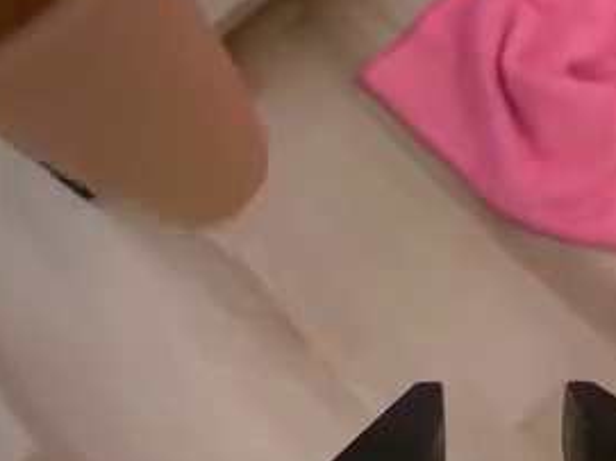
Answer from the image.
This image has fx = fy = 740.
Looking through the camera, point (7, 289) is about 45.0 cm away.
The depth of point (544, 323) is 36.8 cm.
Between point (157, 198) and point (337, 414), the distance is 15.5 cm.
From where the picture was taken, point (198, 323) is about 41.4 cm away.
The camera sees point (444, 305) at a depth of 38.5 cm.
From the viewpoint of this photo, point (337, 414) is 37.8 cm away.
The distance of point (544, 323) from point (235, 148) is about 18.4 cm.
